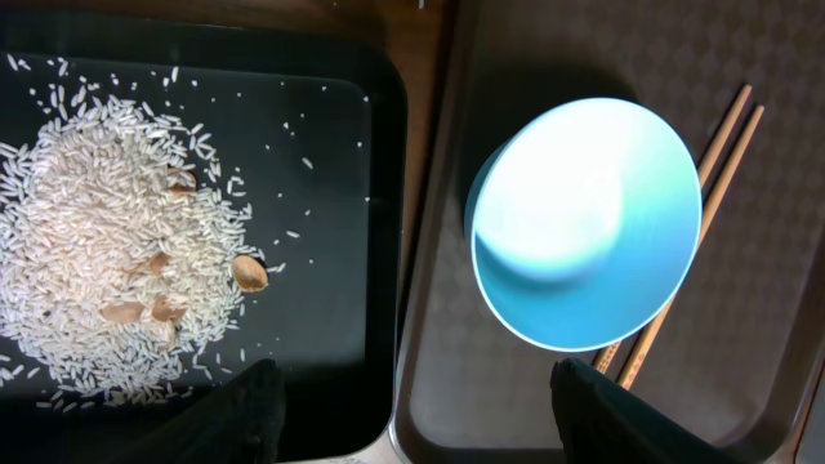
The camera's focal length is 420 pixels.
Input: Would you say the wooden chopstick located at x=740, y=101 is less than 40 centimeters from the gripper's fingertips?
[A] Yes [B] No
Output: [A] Yes
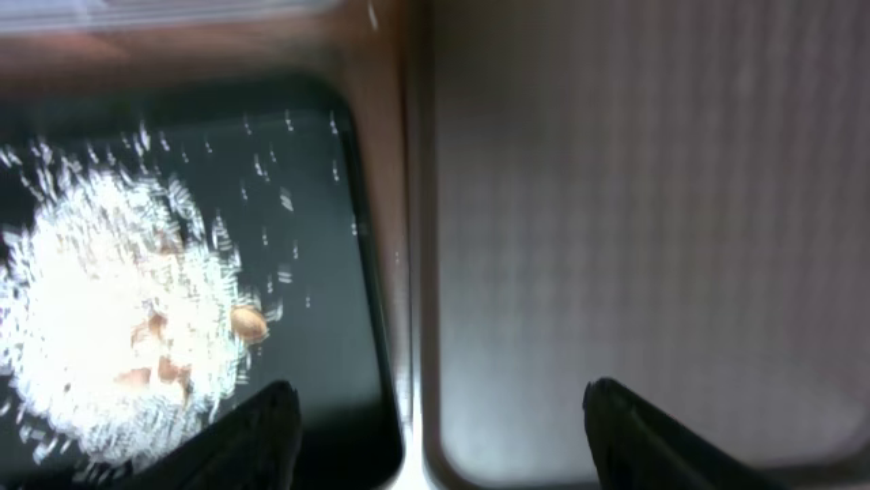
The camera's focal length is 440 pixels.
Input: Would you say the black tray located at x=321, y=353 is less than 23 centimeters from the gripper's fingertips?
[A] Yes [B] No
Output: [A] Yes
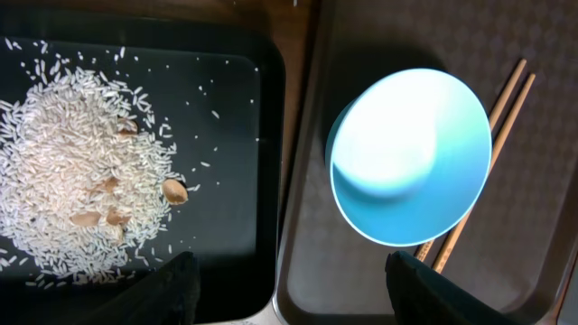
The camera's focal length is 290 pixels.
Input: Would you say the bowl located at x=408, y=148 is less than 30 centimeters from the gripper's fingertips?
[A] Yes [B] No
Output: [A] Yes
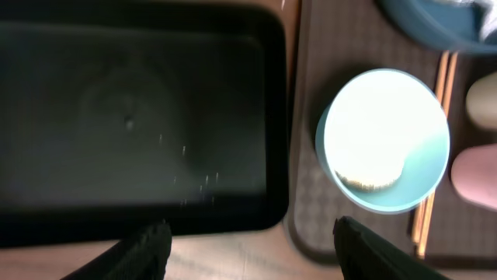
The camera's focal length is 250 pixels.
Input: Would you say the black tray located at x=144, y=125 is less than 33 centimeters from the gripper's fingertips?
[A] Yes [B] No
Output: [A] Yes
